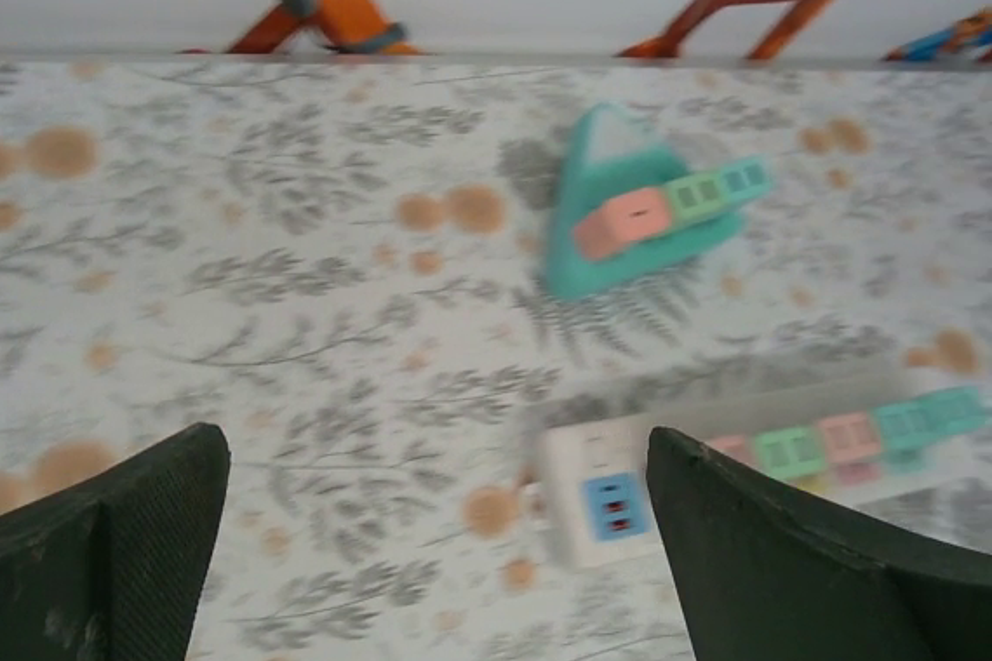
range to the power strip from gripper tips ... 25 centimetres
